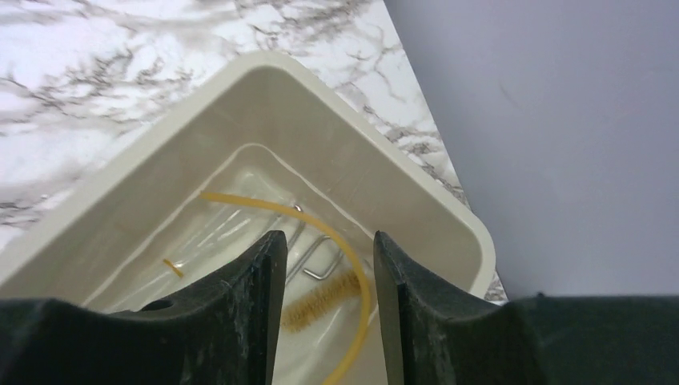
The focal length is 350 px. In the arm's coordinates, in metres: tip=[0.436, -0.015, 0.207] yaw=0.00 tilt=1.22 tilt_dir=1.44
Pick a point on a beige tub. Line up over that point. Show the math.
Beige tub: at (265, 138)
Spot straight below the gripper: (273, 278)
Gap right in the picture ~ -0.019 m
Gap up in the picture ~ 0.108 m
Picture right, in the arm's axes = (cos(yaw), sin(yaw)) = (cos(0.00), sin(0.00)) = (1.000, 0.000)
Picture up, in the arm's axes = (-sin(yaw), cos(yaw)) = (0.000, 1.000)
Move = gap right * picture right + gap up * picture up = -0.019 * (1.000, 0.000) + 0.108 * (0.000, 1.000) = (-0.019, 0.108) m
Target = tip + move = (0.436, -0.015) + (-0.019, 0.108) = (0.417, 0.093) m
Length of the move = sqrt((-0.019)**2 + 0.108**2) = 0.110 m
Lined up before moving (within 0.02 m)? 0.110 >= 0.02, so no
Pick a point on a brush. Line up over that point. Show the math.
Brush: at (340, 288)
Spot straight below the gripper: (273, 278)
Gap right in the picture ~ 0.064 m
Gap up in the picture ~ -0.009 m
Picture right, in the arm's axes = (cos(yaw), sin(yaw)) = (cos(0.00), sin(0.00)) = (1.000, 0.000)
Picture up, in the arm's axes = (-sin(yaw), cos(yaw)) = (0.000, 1.000)
Move = gap right * picture right + gap up * picture up = 0.064 * (1.000, 0.000) + (-0.009) * (0.000, 1.000) = (0.064, -0.009) m
Target = tip + move = (0.436, -0.015) + (0.064, -0.009) = (0.500, -0.024) m
Length of the move = sqrt(0.064**2 + (-0.009)**2) = 0.065 m
Lined up before moving (within 0.02 m)? 0.065 >= 0.02, so no
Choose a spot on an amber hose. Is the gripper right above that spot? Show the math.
Amber hose: at (215, 196)
Spot straight below the gripper: (273, 278)
Gap right in the picture ~ -0.056 m
Gap up in the picture ~ 0.066 m
Picture right, in the arm's axes = (cos(yaw), sin(yaw)) = (cos(0.00), sin(0.00)) = (1.000, 0.000)
Picture up, in the arm's axes = (-sin(yaw), cos(yaw)) = (0.000, 1.000)
Move = gap right * picture right + gap up * picture up = -0.056 * (1.000, 0.000) + 0.066 * (0.000, 1.000) = (-0.056, 0.066) m
Target = tip + move = (0.436, -0.015) + (-0.056, 0.066) = (0.380, 0.051) m
Length of the move = sqrt((-0.056)**2 + 0.066**2) = 0.087 m
Lined up (within 0.02 m)? 0.087 >= 0.02, so no
